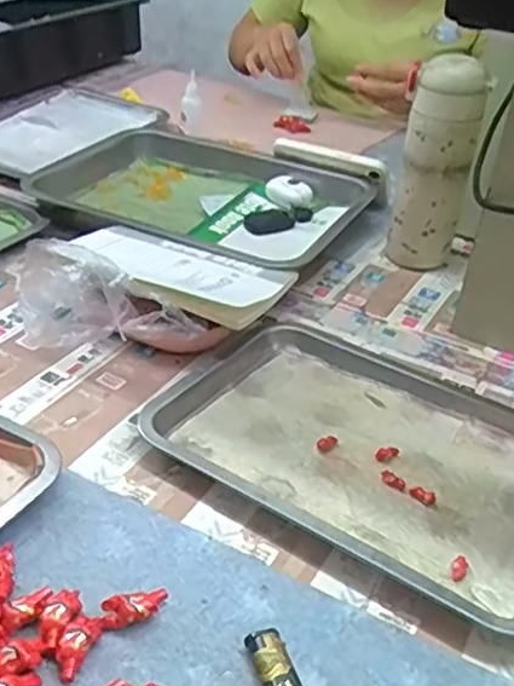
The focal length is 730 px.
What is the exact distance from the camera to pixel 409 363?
66.0 centimetres

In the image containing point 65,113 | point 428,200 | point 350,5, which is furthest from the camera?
point 350,5

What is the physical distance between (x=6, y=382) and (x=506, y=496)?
0.398 m

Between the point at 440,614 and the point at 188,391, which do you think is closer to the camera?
the point at 440,614

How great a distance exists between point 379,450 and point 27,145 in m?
0.735

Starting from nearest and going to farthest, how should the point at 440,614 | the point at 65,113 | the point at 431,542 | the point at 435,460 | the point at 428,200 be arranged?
the point at 440,614
the point at 431,542
the point at 435,460
the point at 428,200
the point at 65,113

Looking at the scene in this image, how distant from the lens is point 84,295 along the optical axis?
59.4cm

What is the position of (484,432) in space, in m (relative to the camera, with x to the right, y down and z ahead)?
(0.179, 0.071, 0.581)

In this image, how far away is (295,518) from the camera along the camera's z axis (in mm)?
470

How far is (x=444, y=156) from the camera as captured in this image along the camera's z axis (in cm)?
73.2

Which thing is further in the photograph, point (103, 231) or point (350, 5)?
point (350, 5)

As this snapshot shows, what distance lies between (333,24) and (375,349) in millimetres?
783

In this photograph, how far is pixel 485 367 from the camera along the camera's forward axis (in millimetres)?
666

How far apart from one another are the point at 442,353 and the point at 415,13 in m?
0.726

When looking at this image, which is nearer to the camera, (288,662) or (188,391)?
(288,662)

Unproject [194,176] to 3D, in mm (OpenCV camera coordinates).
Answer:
(-83, -215, 972)

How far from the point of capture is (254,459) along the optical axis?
0.536 meters

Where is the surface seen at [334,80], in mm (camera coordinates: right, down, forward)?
(131, -448, 1316)

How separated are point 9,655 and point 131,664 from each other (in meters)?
0.066

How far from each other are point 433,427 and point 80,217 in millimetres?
470

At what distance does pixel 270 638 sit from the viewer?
0.396 meters

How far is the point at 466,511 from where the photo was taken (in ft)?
1.668

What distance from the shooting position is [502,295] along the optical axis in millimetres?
675
